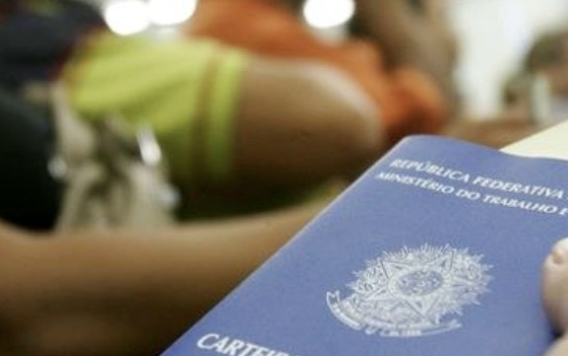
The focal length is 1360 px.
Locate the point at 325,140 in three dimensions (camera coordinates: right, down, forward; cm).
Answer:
(4, -4, 131)

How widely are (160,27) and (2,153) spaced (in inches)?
387

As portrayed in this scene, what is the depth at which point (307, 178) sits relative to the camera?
132 cm

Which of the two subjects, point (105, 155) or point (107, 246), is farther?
point (105, 155)

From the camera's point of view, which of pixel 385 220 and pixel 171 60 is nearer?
pixel 385 220

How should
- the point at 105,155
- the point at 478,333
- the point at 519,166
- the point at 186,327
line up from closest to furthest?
1. the point at 478,333
2. the point at 519,166
3. the point at 186,327
4. the point at 105,155

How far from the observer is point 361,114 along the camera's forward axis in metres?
1.34

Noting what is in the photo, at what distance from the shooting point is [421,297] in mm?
495

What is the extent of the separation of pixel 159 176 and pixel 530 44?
5.26 ft

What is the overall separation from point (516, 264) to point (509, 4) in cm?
986

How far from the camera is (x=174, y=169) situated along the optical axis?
134 centimetres

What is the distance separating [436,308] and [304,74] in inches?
34.1

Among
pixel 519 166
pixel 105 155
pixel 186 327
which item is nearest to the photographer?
pixel 519 166

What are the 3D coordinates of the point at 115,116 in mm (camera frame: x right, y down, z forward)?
(-163, -60, 1311)

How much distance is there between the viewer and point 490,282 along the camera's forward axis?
1.63ft

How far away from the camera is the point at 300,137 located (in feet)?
4.27

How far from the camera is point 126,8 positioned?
10561mm

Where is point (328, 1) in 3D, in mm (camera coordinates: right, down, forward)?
(82, -325, 2499)

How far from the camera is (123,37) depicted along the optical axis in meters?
1.46

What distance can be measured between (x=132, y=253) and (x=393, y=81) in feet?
3.43

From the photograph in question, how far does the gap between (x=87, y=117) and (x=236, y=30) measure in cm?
51

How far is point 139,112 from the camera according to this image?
1341mm

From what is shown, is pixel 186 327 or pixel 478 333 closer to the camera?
pixel 478 333
